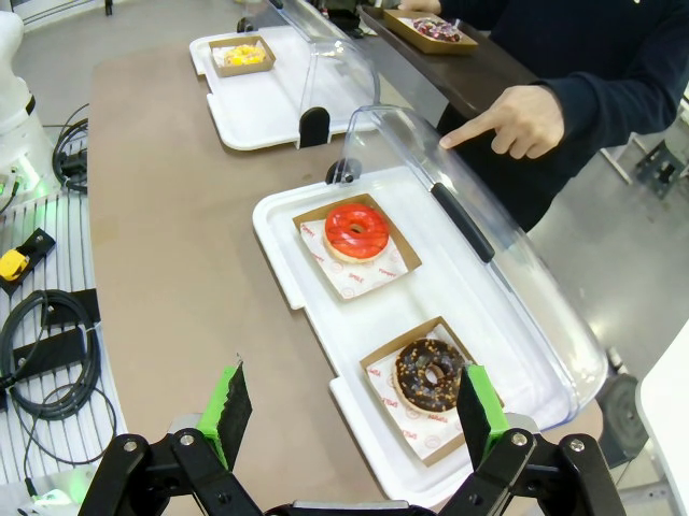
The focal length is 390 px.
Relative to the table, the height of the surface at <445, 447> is 2.5 cm.
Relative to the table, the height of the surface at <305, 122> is 5.6 cm.
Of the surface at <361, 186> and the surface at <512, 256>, the surface at <512, 256> is higher.
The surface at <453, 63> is 19.1 cm above the table.
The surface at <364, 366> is 3.2 cm above the table.
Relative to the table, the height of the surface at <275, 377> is 0.0 cm.
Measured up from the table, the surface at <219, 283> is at 0.0 cm.
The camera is 44.9 cm above the table.
